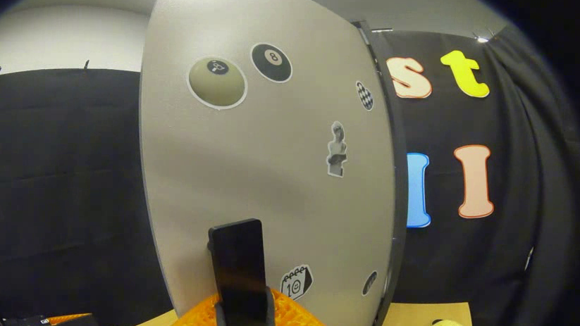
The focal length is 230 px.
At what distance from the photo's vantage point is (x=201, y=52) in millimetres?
143

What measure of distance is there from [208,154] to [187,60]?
0.264 feet

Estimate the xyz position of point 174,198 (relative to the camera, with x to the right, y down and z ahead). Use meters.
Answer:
(-0.064, 0.021, 0.112)

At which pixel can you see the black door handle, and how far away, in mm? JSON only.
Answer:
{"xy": [239, 285], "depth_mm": 105}

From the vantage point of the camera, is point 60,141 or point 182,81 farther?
point 60,141

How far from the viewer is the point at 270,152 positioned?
6.50 inches

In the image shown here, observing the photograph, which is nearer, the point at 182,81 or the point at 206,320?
the point at 206,320

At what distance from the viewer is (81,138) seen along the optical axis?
1.790 feet

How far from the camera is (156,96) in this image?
0.112 m

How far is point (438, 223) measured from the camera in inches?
27.24

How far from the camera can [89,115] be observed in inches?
22.73

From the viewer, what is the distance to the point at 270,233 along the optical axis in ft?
0.502

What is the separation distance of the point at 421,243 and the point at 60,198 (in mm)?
1315

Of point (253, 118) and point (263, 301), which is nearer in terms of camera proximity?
point (263, 301)

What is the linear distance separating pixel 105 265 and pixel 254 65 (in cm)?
85.6

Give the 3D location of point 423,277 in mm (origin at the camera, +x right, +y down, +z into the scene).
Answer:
(566, 474, 683)

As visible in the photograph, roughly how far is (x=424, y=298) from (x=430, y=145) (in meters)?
0.697

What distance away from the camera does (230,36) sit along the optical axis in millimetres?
160
